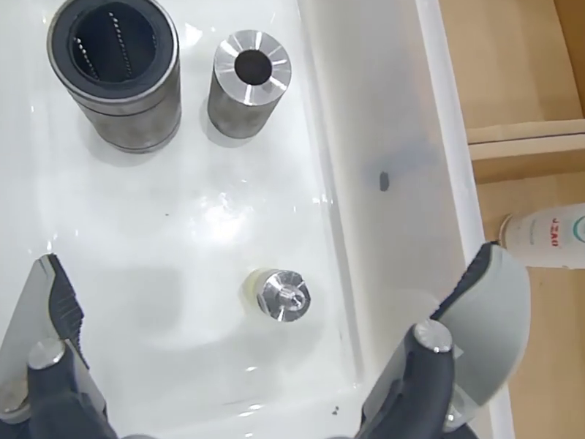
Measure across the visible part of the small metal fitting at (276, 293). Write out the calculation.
Real span ~ 2.4 cm
Edge pixels: (274, 319), (279, 269)
Span in the image = sqrt((279 - 274)**2 + (319 - 269)**2) = 50 px
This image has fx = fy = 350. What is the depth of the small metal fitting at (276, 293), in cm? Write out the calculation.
Depth = focal length * real span / span in the image = 350 * 2.4 / 50 = 16.8 cm
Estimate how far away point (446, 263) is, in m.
0.139
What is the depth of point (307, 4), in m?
0.223
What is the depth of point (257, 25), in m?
0.222
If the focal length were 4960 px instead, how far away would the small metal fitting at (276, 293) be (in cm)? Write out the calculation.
Depth = focal length * real span / span in the image = 4960 * 2.4 / 50 = 238.1 cm
